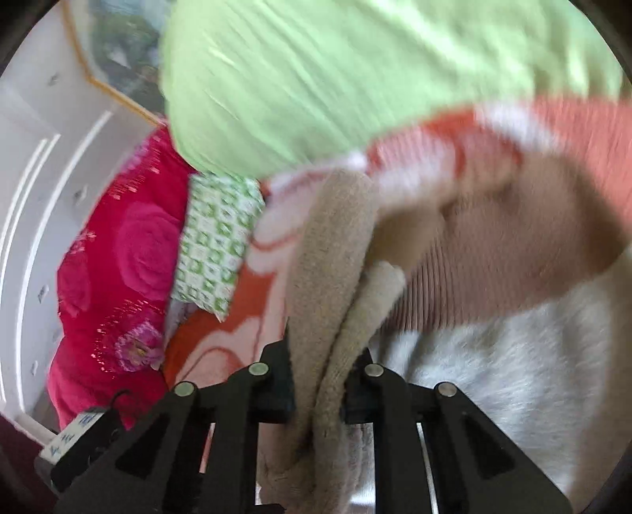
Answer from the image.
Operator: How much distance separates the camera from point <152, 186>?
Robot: Looks like 506 mm.
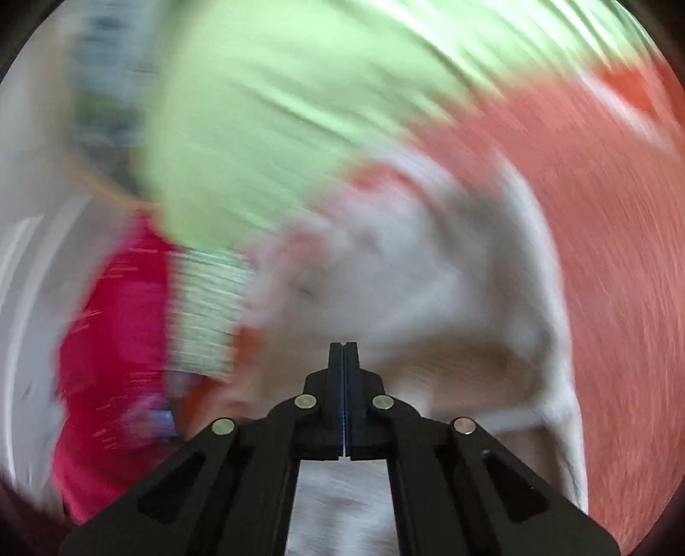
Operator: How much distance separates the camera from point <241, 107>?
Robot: Looks like 237 mm.
